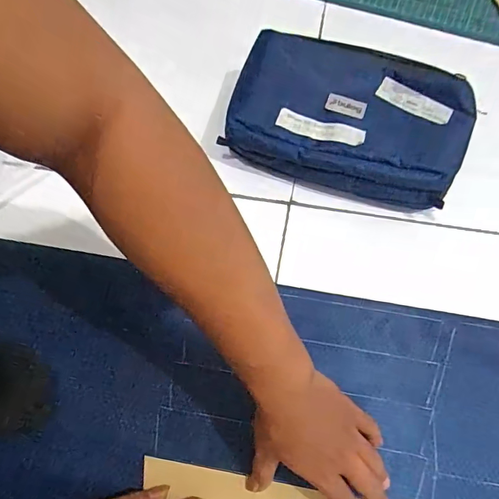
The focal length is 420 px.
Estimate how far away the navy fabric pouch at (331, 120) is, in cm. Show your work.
Edge pixels: (235, 88), (467, 151)
Physical size ≈ 28.3 cm
Size in the image = √((467 - 235)² + (151 - 88)²) = 240 px
Distance from the camera = focal length · physical size / size in the image = 420 · 28.3 / 240 = 49.5 cm
